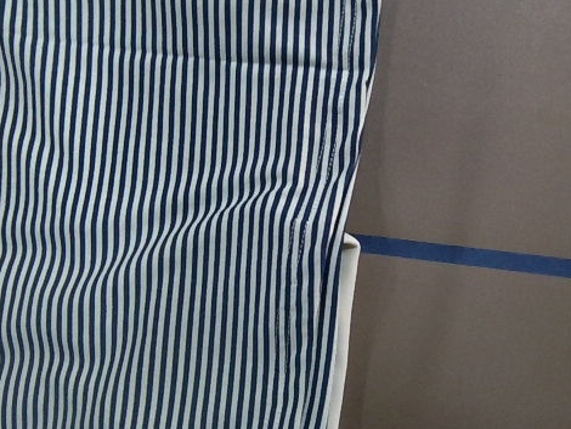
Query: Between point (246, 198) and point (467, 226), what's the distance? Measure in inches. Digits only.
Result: 4.7
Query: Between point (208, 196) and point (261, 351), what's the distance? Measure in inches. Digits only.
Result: 3.5
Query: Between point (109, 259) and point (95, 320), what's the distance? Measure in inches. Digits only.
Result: 1.4
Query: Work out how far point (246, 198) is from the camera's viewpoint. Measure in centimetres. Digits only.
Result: 30.9
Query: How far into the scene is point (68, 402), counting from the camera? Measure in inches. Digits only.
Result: 12.5
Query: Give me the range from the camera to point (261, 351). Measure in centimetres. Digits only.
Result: 30.4
